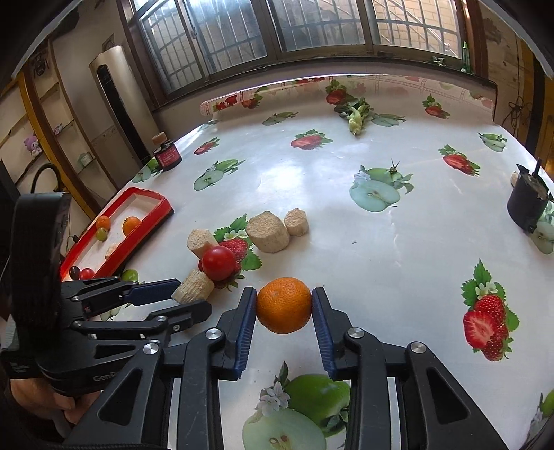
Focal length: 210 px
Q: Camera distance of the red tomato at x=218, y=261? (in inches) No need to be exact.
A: About 7 inches.
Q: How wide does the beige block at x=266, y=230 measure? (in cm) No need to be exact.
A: 3 centimeters or so.
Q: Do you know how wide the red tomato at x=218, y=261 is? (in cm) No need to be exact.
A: I'd estimate 3 centimeters.
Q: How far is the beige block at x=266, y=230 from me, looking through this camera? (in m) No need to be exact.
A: About 0.19 meters.
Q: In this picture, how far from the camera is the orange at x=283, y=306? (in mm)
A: Looks like 111 millimeters.
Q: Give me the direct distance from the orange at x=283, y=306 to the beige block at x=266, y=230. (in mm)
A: Just about 94 millimeters.
